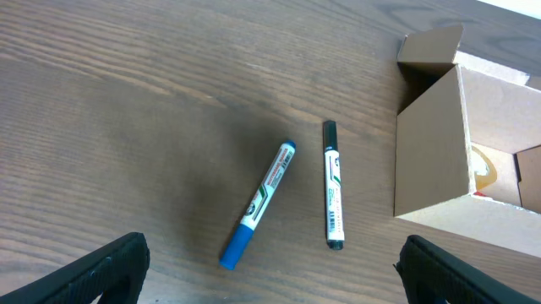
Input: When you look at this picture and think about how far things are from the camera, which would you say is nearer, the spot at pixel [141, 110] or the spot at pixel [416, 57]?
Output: the spot at pixel [141, 110]
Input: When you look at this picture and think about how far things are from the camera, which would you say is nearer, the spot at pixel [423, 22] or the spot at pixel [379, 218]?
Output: the spot at pixel [379, 218]
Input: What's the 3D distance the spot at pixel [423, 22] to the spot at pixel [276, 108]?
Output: ~31.5 centimetres
